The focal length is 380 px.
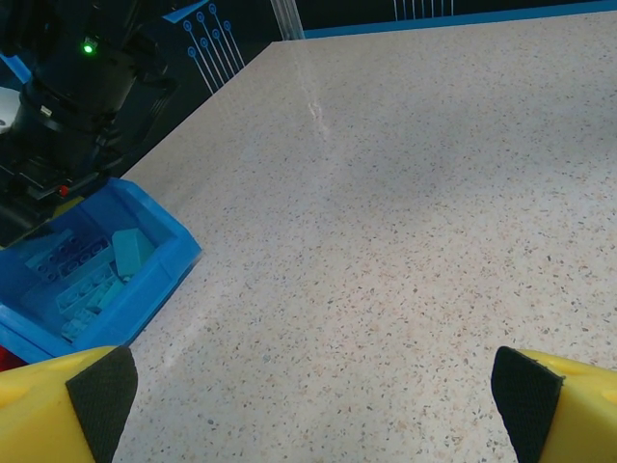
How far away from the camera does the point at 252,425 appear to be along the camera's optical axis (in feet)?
0.919

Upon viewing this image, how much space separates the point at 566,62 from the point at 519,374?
55.5cm

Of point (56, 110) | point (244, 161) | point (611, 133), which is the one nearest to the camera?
point (56, 110)

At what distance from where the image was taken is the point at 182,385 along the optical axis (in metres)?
0.320

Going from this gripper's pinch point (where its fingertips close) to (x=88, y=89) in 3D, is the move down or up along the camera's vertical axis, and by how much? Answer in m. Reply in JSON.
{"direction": "up", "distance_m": 0.129}

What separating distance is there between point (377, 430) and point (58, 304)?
1.204 ft

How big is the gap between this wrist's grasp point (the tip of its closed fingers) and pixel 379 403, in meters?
0.201

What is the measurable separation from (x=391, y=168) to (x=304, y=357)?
24.2 cm

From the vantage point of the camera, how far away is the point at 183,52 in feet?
2.219

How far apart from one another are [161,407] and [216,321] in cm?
8.4

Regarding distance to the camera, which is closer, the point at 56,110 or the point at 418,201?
the point at 56,110

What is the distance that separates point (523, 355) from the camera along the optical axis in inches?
3.22

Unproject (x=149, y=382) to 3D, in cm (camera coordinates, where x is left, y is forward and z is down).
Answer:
(14.1, 33.1, 13.5)

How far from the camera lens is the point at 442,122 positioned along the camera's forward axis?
0.470m

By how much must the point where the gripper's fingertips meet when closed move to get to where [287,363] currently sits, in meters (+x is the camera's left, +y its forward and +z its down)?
(0.018, 0.214, 0.074)

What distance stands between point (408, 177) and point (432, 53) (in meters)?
0.307

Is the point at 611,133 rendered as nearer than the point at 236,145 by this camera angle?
Yes

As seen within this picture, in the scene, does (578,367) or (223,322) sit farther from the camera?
(223,322)

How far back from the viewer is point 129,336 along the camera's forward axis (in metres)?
0.341

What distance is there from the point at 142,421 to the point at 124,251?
0.178m

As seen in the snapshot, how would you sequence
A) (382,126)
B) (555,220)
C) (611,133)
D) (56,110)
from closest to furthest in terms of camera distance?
(56,110), (555,220), (611,133), (382,126)

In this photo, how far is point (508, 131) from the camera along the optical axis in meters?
0.423

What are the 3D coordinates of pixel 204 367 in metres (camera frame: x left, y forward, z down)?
(0.090, 0.326, 0.119)

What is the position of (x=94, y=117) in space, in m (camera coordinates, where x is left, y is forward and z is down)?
(0.151, 0.263, -0.081)

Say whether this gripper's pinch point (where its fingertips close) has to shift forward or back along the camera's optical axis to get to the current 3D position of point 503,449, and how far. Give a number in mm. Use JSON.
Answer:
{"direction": "forward", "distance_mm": 135}

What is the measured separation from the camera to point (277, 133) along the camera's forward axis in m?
0.568

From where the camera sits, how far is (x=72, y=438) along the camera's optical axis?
0.070 metres
